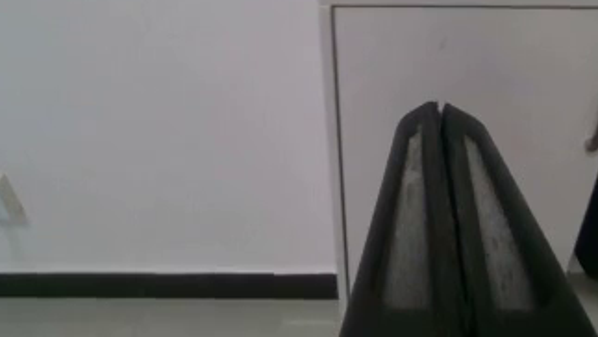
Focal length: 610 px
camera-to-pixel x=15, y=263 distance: 126.3 cm
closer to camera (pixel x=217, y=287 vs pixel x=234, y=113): pixel x=234, y=113
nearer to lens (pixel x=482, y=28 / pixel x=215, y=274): pixel x=482, y=28
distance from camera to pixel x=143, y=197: 110.1 cm
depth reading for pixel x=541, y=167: 57.4 cm
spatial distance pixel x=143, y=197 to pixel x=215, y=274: 22.7 cm
